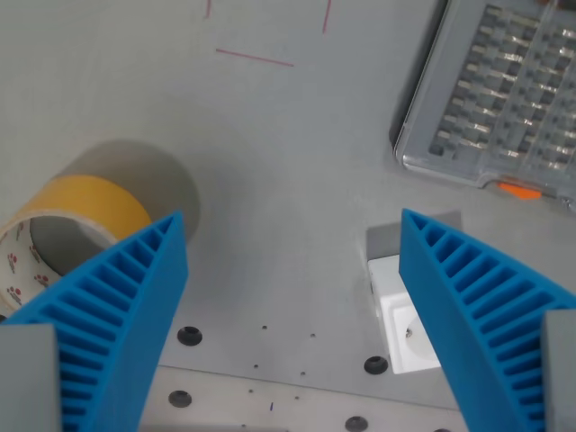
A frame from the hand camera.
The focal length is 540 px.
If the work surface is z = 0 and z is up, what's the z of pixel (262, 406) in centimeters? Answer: 0.0 cm
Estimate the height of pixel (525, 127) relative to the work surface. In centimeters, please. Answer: 2.0 cm
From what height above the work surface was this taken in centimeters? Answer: 32.2 cm
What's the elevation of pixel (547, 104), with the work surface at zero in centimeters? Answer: 1.9 cm
